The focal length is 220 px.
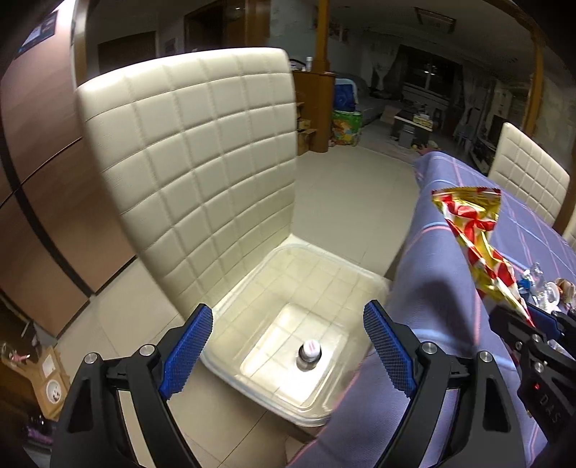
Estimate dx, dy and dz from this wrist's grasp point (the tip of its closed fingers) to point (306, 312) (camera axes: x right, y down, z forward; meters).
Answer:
(0.041, 0.117, 0.349)

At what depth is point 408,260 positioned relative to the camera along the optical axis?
10.48 inches

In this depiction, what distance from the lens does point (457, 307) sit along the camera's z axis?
0.16 metres

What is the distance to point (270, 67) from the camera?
0.31 m

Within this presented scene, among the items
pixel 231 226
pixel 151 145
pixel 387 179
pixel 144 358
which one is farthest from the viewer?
pixel 387 179

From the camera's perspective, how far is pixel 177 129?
247 mm

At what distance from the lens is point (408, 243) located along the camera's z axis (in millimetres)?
310

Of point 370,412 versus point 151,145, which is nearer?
point 370,412

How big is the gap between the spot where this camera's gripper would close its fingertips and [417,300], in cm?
14.1

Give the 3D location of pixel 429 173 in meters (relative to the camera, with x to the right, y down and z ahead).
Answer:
(0.321, -0.161, 0.411)

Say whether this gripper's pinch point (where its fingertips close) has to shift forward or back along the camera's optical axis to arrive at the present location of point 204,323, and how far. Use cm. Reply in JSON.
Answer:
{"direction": "back", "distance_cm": 3.0}

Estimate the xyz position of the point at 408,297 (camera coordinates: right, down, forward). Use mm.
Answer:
(127, 56, 204)

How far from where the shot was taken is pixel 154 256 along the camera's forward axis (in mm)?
285

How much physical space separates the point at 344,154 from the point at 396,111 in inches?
103.34

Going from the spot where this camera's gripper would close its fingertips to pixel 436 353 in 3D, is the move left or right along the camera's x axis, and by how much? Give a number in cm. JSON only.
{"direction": "right", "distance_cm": 5.7}

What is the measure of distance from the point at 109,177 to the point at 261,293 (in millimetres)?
410

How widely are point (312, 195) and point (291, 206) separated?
3.677 feet

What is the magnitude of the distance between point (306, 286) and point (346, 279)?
114 millimetres

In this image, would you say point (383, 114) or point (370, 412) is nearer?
point (370, 412)

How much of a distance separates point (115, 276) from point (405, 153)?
3.34 m

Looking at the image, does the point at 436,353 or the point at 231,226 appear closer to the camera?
the point at 436,353

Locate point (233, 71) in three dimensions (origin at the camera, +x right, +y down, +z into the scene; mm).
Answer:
(-89, -280, 270)

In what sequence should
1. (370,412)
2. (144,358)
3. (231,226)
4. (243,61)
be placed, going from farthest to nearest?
1. (231,226)
2. (243,61)
3. (370,412)
4. (144,358)

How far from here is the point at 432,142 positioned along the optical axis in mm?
2917

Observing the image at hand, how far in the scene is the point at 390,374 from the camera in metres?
0.07

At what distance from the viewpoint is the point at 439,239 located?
23.2 cm

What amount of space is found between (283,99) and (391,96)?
5.86 metres
